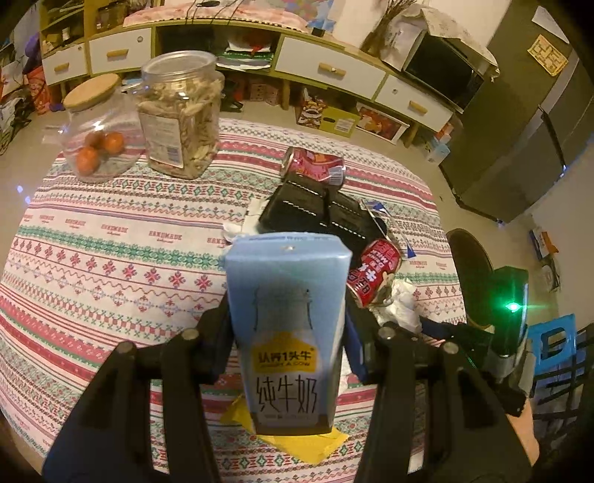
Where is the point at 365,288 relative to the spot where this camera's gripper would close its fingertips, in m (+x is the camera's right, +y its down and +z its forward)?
(0.078, 0.019, 0.081)

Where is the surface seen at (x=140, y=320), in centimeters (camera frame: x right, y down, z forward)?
(-14.3, 8.5, 17.8)

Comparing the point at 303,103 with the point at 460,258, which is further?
the point at 303,103

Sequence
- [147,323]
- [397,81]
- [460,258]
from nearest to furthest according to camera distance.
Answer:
[147,323] → [460,258] → [397,81]

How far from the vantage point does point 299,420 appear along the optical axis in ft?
0.282

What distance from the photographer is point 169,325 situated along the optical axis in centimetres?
18.4

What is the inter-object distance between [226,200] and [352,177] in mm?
209

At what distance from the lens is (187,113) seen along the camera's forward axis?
0.193 m

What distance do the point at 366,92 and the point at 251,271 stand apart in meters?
1.075

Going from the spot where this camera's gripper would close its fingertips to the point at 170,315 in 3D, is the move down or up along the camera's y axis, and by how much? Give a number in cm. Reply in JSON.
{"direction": "down", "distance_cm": 4.5}

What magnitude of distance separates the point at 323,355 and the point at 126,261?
0.729ft

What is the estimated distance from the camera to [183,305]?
19.8 centimetres

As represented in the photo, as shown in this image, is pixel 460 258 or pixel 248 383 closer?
pixel 248 383

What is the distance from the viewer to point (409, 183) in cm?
40.6

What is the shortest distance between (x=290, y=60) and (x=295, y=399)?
3.310 feet

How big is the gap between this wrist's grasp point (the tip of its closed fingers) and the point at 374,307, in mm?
133

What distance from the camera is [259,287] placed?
0.080 meters

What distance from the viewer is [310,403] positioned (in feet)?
0.279

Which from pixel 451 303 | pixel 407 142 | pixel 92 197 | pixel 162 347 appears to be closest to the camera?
pixel 162 347

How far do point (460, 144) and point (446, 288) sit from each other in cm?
119.6

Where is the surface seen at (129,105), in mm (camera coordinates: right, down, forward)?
(-205, -167, 210)

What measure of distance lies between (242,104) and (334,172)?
0.834 meters

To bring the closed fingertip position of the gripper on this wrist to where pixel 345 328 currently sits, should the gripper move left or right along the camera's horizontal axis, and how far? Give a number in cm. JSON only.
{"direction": "right", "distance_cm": 2.6}

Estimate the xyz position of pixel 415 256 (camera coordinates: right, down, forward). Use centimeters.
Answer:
(20.0, 3.7, 31.3)

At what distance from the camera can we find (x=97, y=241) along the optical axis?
198mm

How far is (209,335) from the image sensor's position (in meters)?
0.079

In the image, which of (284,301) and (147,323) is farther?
(147,323)
